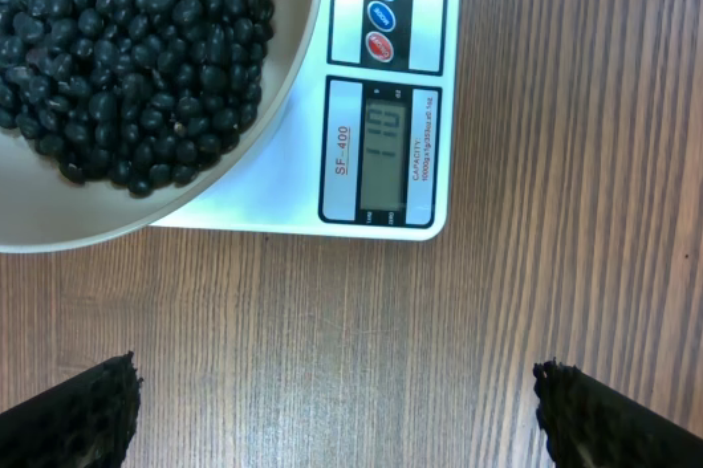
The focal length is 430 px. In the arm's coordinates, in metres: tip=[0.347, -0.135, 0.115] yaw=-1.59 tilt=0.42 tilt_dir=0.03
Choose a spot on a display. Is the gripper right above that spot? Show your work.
Display: pixel (381, 196)
Spot straight below the gripper: (351, 288)
Gap right in the image ~ 0.013 m
Gap up in the image ~ 0.046 m
Image right, in the arm's axes = (cos(yaw), sin(yaw)) = (cos(-1.59), sin(-1.59)) = (-0.019, -1.000)
Image up, in the arm's axes = (-sin(yaw), cos(yaw)) = (1.000, -0.019)
Move = gap right * image right + gap up * image up = 0.013 * (-0.019, -1.000) + 0.046 * (1.000, -0.019) = (0.046, -0.014) m
Target = tip + move = (0.347, -0.135) + (0.046, -0.014) = (0.393, -0.149) m
Distance to move = sqrt(0.046**2 + (-0.014)**2) = 0.048 m
Lined up (within 0.02 m)? 0.048 >= 0.02, so no
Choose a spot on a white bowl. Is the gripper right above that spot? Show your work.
White bowl: pixel (4, 207)
Spot straight below the gripper: (351, 288)
Gap right in the image ~ -0.118 m
Gap up in the image ~ 0.039 m
Image right, in the arm's axes = (cos(yaw), sin(yaw)) = (cos(-1.59), sin(-1.59)) = (-0.019, -1.000)
Image up, in the arm's axes = (-sin(yaw), cos(yaw)) = (1.000, -0.019)
Move = gap right * image right + gap up * image up = -0.118 * (-0.019, -1.000) + 0.039 * (1.000, -0.019) = (0.041, 0.117) m
Target = tip + move = (0.347, -0.135) + (0.041, 0.117) = (0.388, -0.018) m
Distance to move = sqrt(0.041**2 + 0.117**2) = 0.124 m
Lined up (within 0.02 m)? 0.124 >= 0.02, so no
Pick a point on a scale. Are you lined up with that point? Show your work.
Scale: pixel (345, 174)
Spot straight below the gripper: (351, 288)
Gap right in the image ~ -0.004 m
Gap up in the image ~ 0.056 m
Image right, in the arm's axes = (cos(yaw), sin(yaw)) = (cos(-1.59), sin(-1.59)) = (-0.019, -1.000)
Image up, in the arm's axes = (-sin(yaw), cos(yaw)) = (1.000, -0.019)
Move = gap right * image right + gap up * image up = -0.004 * (-0.019, -1.000) + 0.056 * (1.000, -0.019) = (0.056, 0.003) m
Target = tip + move = (0.347, -0.135) + (0.056, 0.003) = (0.403, -0.132) m
Distance to move = sqrt(0.056**2 + 0.003**2) = 0.056 m
Lined up (within 0.02 m)? 0.056 >= 0.02, so no
